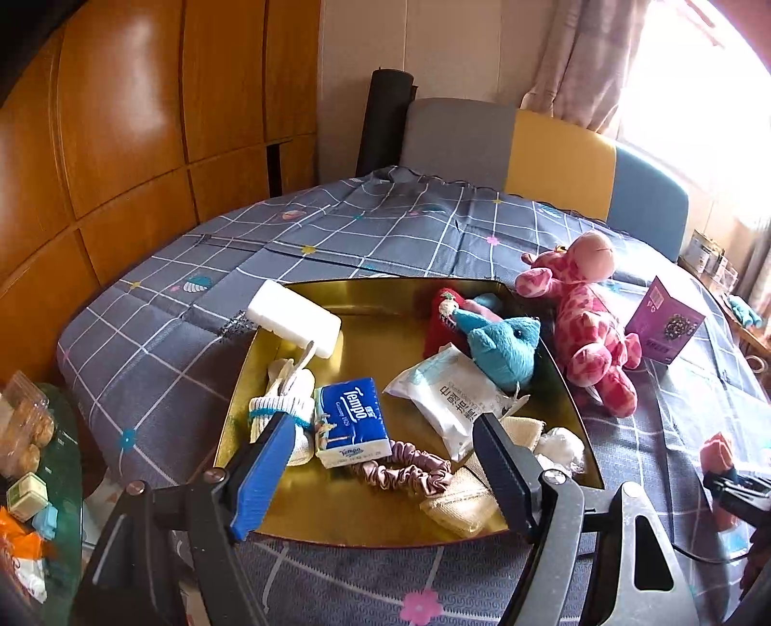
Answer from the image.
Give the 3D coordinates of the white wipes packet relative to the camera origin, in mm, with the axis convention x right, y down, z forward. (57, 56, 239)
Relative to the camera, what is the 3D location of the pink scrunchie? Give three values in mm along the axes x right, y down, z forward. (18, 99, 198)
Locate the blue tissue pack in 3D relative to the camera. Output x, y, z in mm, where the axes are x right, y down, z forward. (-22, 63, 209)
